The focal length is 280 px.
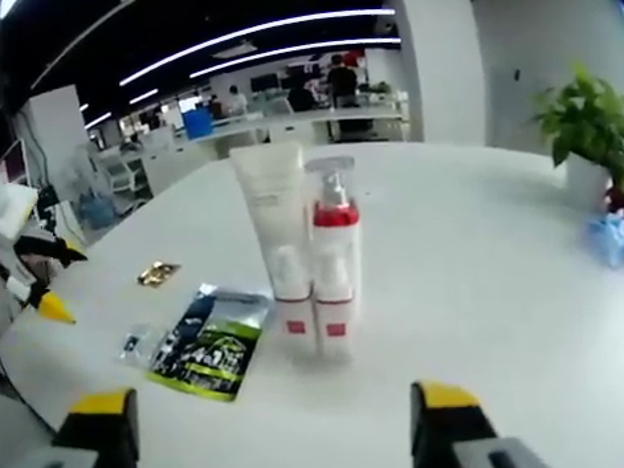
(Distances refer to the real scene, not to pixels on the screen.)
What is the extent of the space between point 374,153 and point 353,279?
80.2 centimetres

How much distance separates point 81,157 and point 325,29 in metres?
4.80

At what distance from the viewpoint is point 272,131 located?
237.0 cm

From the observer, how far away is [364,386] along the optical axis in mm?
211

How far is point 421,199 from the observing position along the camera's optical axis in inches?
21.23

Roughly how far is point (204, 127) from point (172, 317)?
289.7cm

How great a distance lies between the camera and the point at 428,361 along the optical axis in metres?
0.22

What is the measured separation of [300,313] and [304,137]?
91.59 inches

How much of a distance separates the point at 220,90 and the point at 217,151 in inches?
119.11

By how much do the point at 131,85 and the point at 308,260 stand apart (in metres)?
6.25

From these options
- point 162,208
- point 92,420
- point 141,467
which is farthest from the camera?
point 162,208

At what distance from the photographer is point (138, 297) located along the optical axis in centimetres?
35.9

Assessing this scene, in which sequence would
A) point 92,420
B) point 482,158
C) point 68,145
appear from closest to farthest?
point 92,420 < point 482,158 < point 68,145

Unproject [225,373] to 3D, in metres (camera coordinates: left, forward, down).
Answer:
(0.081, 0.233, 0.133)

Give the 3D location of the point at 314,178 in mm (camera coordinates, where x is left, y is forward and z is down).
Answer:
(-3, 216, -44)

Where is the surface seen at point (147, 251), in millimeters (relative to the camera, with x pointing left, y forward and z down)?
(335, 497, 29)

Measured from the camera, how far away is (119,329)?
0.978 feet

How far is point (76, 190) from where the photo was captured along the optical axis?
10.084 feet

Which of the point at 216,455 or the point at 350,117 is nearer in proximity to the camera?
the point at 216,455

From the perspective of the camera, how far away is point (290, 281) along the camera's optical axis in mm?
197

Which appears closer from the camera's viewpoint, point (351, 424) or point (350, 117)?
point (351, 424)

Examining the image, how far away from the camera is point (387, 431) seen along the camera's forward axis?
0.17 m

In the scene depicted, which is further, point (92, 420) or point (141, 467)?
point (141, 467)
